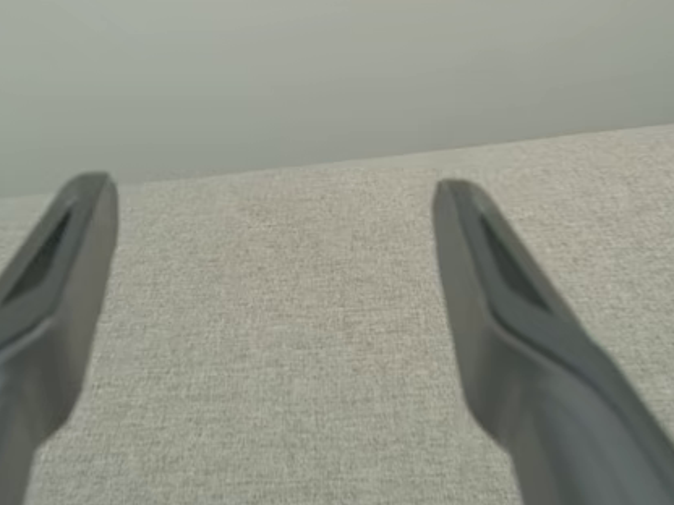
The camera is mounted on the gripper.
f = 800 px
Less than 21 centimetres between the lens and the point at (253, 246)?
Options: Yes | No
No
Tell me the distance between the camera and the point at (258, 144).
Options: 151.3 centimetres | 102.0 centimetres | 68.8 centimetres | 46.4 centimetres
68.8 centimetres
At what distance from the camera does the point at (235, 191) appear?
Options: 21.0 centimetres | 45.0 centimetres
45.0 centimetres
Taking the point at (88, 447) as the closer one, how much farther is the point at (522, 2)?
Options: 30.7 centimetres | 14.5 centimetres
30.7 centimetres
